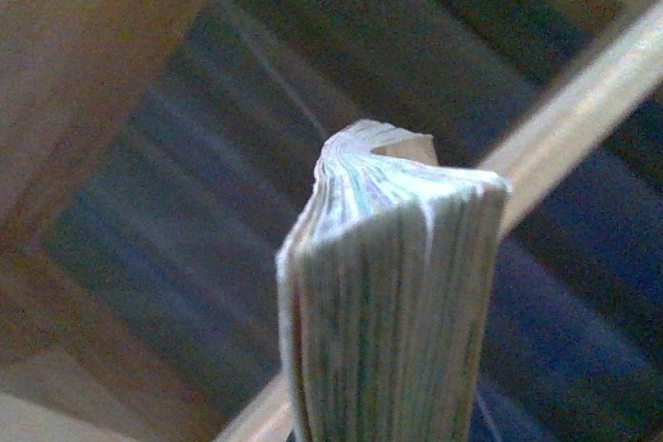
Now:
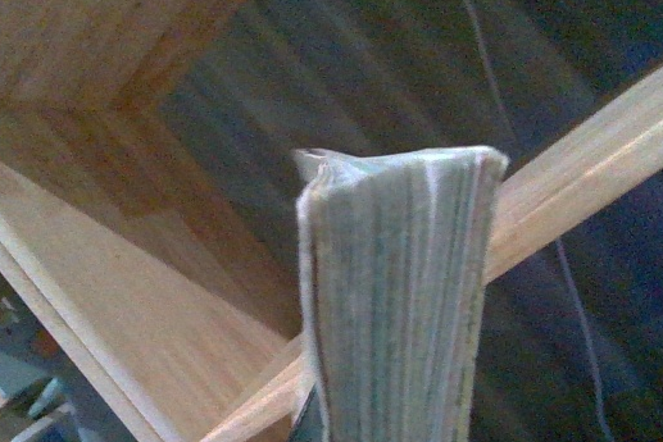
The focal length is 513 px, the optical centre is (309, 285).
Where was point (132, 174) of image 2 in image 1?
[11, 319]
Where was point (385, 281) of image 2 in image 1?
moved
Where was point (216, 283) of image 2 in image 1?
[108, 416]
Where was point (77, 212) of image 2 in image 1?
out of view
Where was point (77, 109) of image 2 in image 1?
out of view
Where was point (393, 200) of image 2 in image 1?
moved
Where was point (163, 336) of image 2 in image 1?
out of view
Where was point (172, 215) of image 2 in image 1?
[57, 353]
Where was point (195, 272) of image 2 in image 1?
[84, 409]
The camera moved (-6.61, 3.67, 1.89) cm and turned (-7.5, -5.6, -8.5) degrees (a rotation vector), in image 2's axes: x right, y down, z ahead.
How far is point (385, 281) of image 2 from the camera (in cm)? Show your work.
In image 1: it moved, so can't triangulate
Depth by eye ≈ 6.2 cm
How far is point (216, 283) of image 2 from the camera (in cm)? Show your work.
In image 1: (108, 416)
Lens distortion: small
Corrected for the turn = (108, 416) rotated by (7.5, 5.6, 8.5) degrees = (156, 318)
Parallax in x = 156 - 216 = -60 px
Pixels from centre = 156 - 309 = -153 px
Depth = (focal length · move right - pixels from centre · move ahead) / parallax = (513 · (-6.61) - (-153) · 1.89) / (-60) = (-3390.93 - (-289.17)) / (-60) = -3101.76 / (-60) = 51.7 cm
